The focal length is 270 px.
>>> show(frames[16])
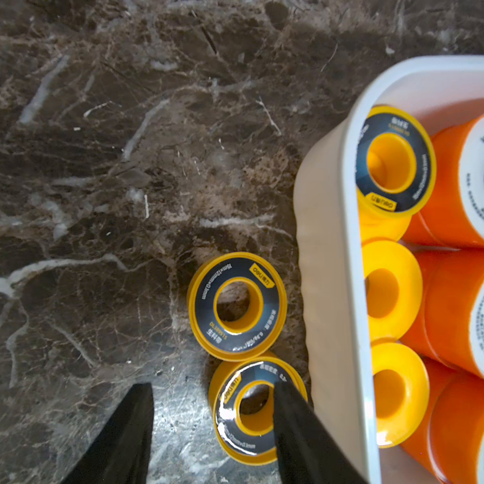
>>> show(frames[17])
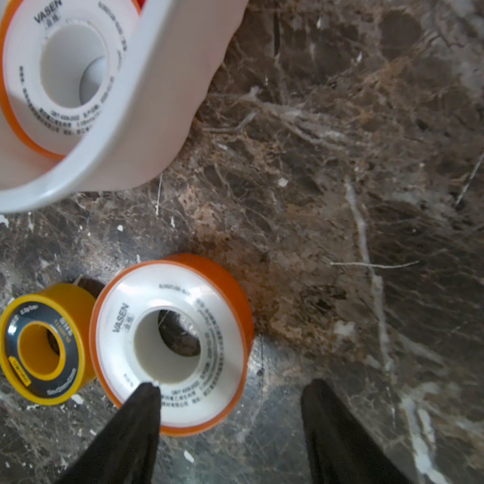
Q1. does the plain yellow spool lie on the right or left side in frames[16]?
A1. Right

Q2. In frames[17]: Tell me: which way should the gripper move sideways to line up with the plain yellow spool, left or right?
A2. Left

